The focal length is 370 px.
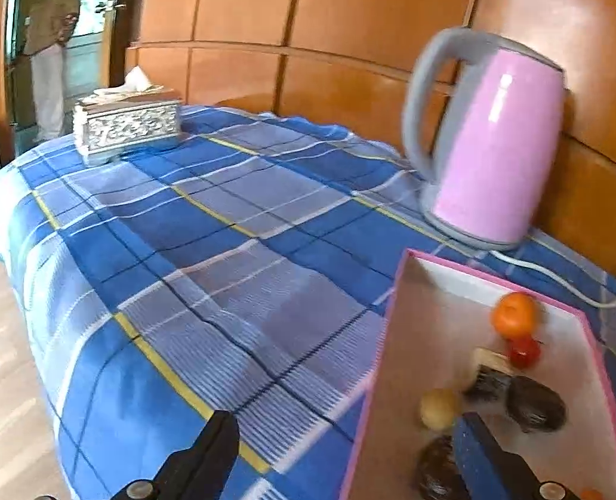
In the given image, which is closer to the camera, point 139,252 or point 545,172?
point 139,252

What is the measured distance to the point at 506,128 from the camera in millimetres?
324

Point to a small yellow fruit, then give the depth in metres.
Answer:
[439,409], 0.179 metres

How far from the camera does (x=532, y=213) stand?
1.255 feet

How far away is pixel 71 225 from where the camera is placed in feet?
1.098

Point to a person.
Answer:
[49,39]

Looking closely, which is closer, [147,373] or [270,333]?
[147,373]

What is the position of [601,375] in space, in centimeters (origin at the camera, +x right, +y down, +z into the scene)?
(22.7, 8.7, 20.4)

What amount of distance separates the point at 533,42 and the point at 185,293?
22.21 inches

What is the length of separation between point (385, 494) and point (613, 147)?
537mm

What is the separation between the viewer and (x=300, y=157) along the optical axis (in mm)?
553

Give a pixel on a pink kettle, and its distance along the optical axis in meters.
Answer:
[491, 141], 0.336 meters

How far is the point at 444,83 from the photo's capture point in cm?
53.7

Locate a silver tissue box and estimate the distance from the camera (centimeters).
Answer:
[127,123], 48.1 centimeters

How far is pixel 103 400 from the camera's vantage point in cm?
19.7

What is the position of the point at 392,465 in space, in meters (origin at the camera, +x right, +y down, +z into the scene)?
(0.044, 0.113, 0.166)

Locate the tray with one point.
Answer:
(383,370)

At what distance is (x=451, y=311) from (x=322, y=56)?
58.8cm

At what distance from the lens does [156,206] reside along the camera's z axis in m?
0.385

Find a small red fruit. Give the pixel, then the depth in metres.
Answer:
(524, 351), 0.230 metres

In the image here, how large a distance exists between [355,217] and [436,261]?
0.424 feet

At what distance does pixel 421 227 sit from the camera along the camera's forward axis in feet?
1.336

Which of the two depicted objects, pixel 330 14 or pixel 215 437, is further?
pixel 330 14
